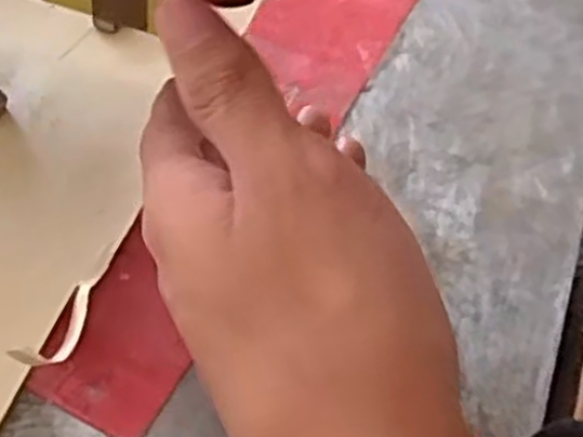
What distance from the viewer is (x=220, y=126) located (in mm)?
189

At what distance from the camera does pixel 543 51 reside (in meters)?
0.375

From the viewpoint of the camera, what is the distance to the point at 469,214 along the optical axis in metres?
0.308

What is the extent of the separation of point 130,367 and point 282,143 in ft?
0.325

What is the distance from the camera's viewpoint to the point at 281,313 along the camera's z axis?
17.1 cm

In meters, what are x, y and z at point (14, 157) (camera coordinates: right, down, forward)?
(-0.100, -0.022, 0.293)

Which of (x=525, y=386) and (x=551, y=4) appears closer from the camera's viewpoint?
(x=525, y=386)

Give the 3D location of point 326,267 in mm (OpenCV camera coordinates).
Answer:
(6, 10, 170)

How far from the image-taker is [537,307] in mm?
286

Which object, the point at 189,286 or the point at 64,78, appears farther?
the point at 64,78

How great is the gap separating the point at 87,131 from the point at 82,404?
10.8 centimetres

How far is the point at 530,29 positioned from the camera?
1.258ft

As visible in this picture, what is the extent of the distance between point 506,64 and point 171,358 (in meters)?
0.197

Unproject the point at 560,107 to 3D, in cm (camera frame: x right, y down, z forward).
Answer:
(10.3, -4.4, 35.3)

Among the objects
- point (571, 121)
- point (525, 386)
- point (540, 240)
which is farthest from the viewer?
point (571, 121)

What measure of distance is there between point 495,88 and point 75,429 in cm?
21.7

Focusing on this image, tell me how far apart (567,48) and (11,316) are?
10.13 inches

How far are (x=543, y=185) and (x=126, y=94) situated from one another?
0.509ft

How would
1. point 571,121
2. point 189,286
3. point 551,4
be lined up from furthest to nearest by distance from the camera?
point 551,4 → point 571,121 → point 189,286

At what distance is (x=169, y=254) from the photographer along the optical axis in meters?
0.196

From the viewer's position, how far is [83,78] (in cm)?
32.3

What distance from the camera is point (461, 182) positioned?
0.318 m
